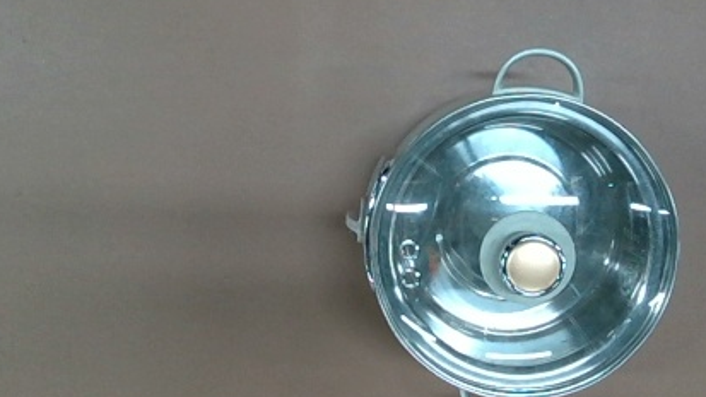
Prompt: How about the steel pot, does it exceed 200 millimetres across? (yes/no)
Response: Yes

